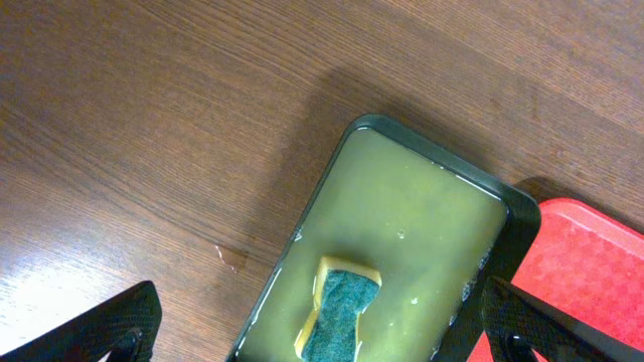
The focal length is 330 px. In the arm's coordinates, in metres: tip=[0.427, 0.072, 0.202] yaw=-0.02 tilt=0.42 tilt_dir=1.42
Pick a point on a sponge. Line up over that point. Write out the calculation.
Sponge: pixel (347, 285)
Spot straight below the gripper: (308, 210)
Gap right in the picture ≈ 0.034 m
Gap up in the picture ≈ -0.064 m
Picture right, in the arm's axes = (cos(yaw), sin(yaw)) = (cos(-0.02), sin(-0.02)) = (1.000, -0.020)
Picture up, in the arm's axes = (-sin(yaw), cos(yaw)) = (0.020, 1.000)
Move = gap right × picture right + gap up × picture up = 0.034 × (1.000, -0.020) + (-0.064) × (0.020, 1.000) = (0.033, -0.065) m
Goal = tip + move = (0.427, 0.072) + (0.033, -0.065) = (0.460, 0.007) m
Distance to move = √(0.033² + (-0.065)²) = 0.073 m
Already lined up (within 0.02 m)? 0.073 ≥ 0.02, so no
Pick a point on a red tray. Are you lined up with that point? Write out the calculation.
Red tray: pixel (580, 272)
Spot straight below the gripper: (308, 210)
Gap right in the picture ≈ 0.273 m
Gap up in the picture ≈ -0.065 m
Picture right, in the arm's axes = (cos(yaw), sin(yaw)) = (cos(-0.02), sin(-0.02)) = (1.000, -0.020)
Picture up, in the arm's axes = (-sin(yaw), cos(yaw)) = (0.020, 1.000)
Move = gap right × picture right + gap up × picture up = 0.273 × (1.000, -0.020) + (-0.065) × (0.020, 1.000) = (0.272, -0.070) m
Goal = tip + move = (0.427, 0.072) + (0.272, -0.070) = (0.699, 0.002) m
Distance to move = √(0.272² + (-0.070)²) = 0.281 m
Lined up (within 0.02 m)? 0.281 ≥ 0.02, so no
